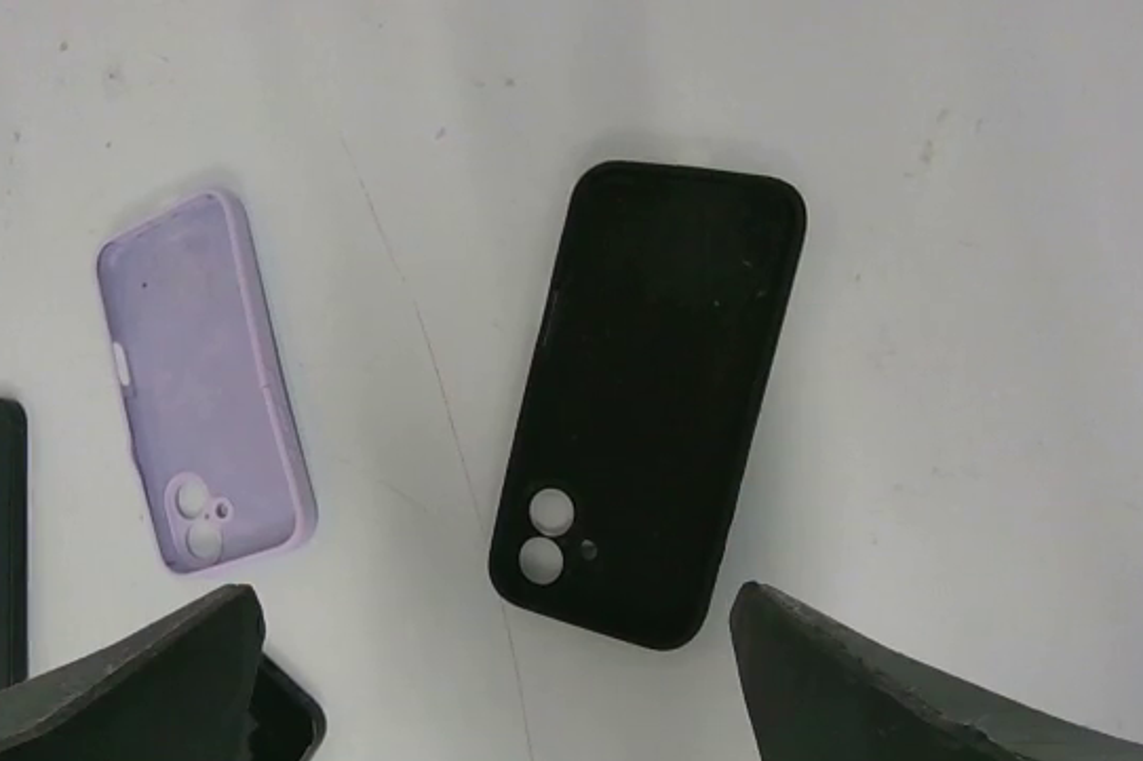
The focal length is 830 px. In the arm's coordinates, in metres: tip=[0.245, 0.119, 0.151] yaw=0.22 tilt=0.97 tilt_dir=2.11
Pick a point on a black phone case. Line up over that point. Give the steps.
Black phone case: pixel (675, 258)
Where the gripper would land: (654, 549)
Offset right in the image ≈ 0.009 m
Offset up in the image ≈ 0.093 m
Image right, in the arm's axes = (cos(yaw), sin(yaw)) = (cos(0.22), sin(0.22)) = (0.976, 0.218)
Image up, in the arm's axes = (-sin(yaw), cos(yaw)) = (-0.218, 0.976)
Move = offset right × image right + offset up × image up = 0.009 × (0.976, 0.218) + 0.093 × (-0.218, 0.976) = (-0.011, 0.093) m
Target = tip + move = (0.245, 0.119) + (-0.011, 0.093) = (0.234, 0.212) m
Distance to move = √((-0.011)² + 0.093²) = 0.094 m
Lined up to begin with (within 0.02 m)? 0.094 ≥ 0.02, so no
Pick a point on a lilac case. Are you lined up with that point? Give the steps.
Lilac case: pixel (218, 454)
Where the gripper would land: (654, 549)
Offset right in the image ≈ -0.185 m
Offset up in the image ≈ 0.036 m
Image right, in the arm's axes = (cos(yaw), sin(yaw)) = (cos(0.22), sin(0.22)) = (0.976, 0.218)
Image up, in the arm's axes = (-sin(yaw), cos(yaw)) = (-0.218, 0.976)
Move = offset right × image right + offset up × image up = -0.185 × (0.976, 0.218) + 0.036 × (-0.218, 0.976) = (-0.188, -0.005) m
Target = tip + move = (0.245, 0.119) + (-0.188, -0.005) = (0.057, 0.114) m
Distance to move = √((-0.188)² + (-0.005)²) = 0.188 m
Lined up (within 0.02 m)? 0.188 ≥ 0.02, so no
